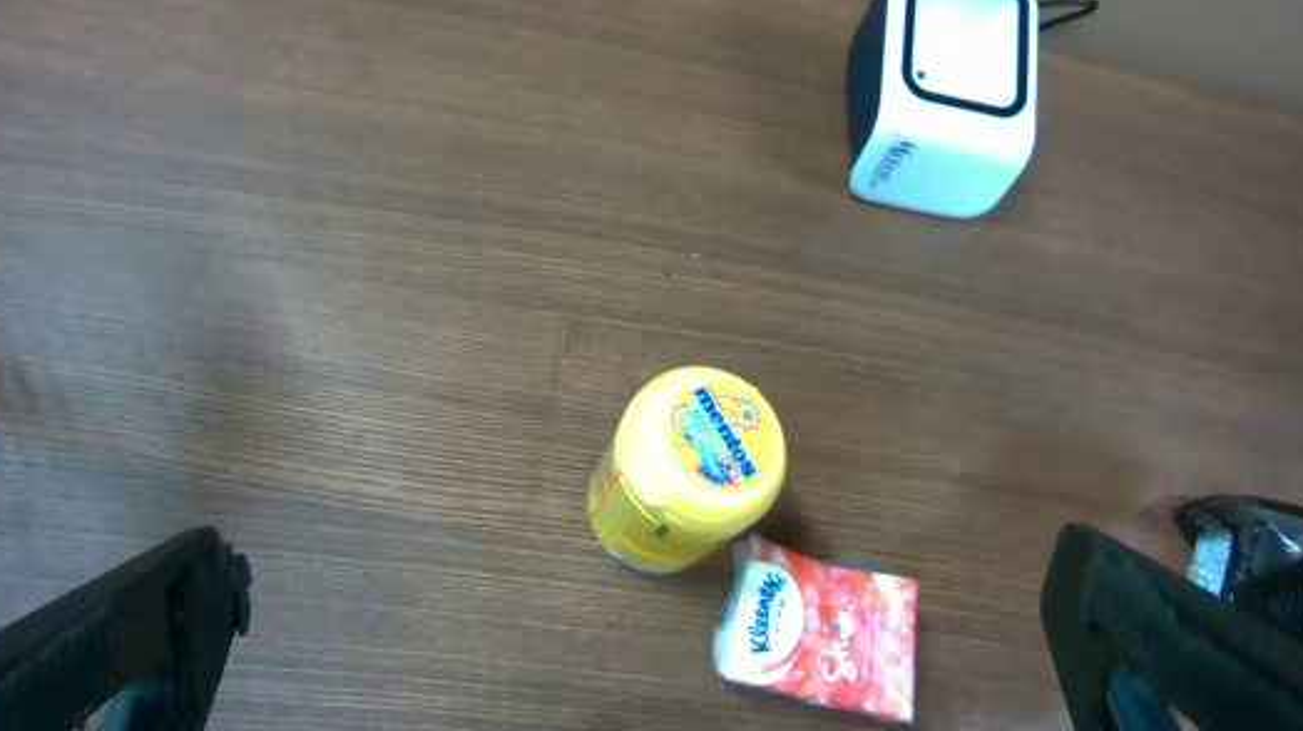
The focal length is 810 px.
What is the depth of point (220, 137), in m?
0.391
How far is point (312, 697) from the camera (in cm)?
28.5
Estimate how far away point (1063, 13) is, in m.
0.546
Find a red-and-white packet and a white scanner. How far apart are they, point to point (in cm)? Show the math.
Red-and-white packet: at (816, 640), depth: about 30.0 cm
White scanner: at (943, 63), depth: about 42.1 cm
Offset across the image: about 26.6 cm
Depth offset = 42.1 - 30.0 = 12.1 cm
Straight-line distance = sqrt(offset across the image^2 + depth offset^2) = sqrt(26.6^2 + 12.1^2) = 29.2 cm
